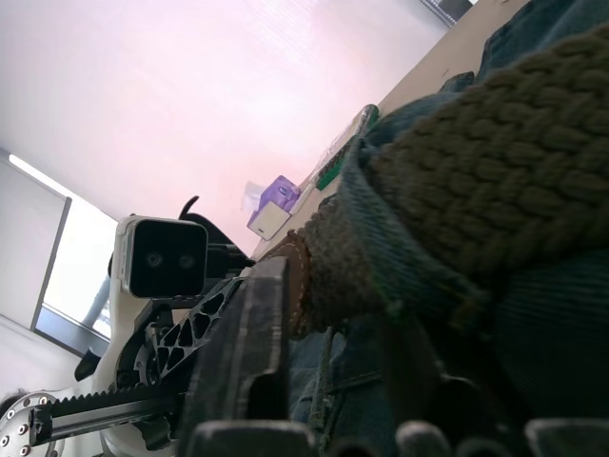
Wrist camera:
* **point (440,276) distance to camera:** 6.8 cm
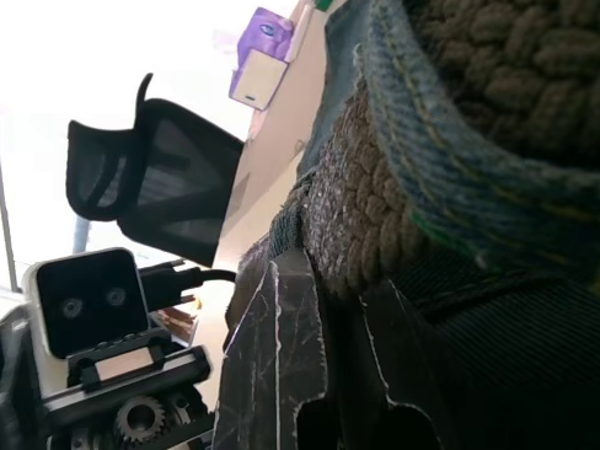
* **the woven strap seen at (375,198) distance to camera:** 6.4 cm
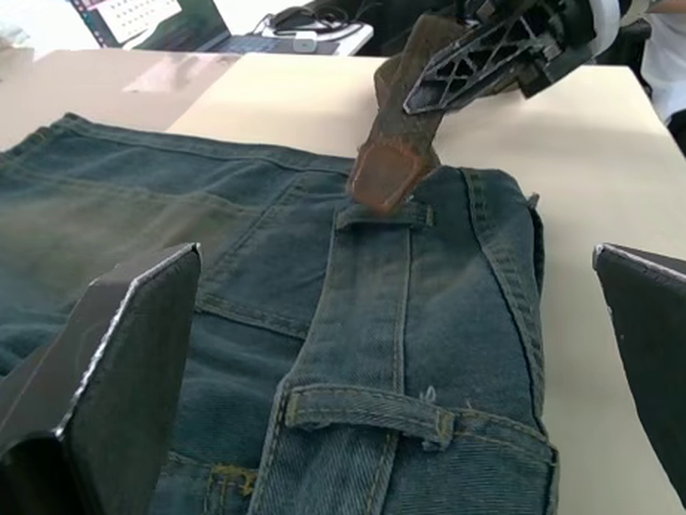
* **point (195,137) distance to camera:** 44.6 cm
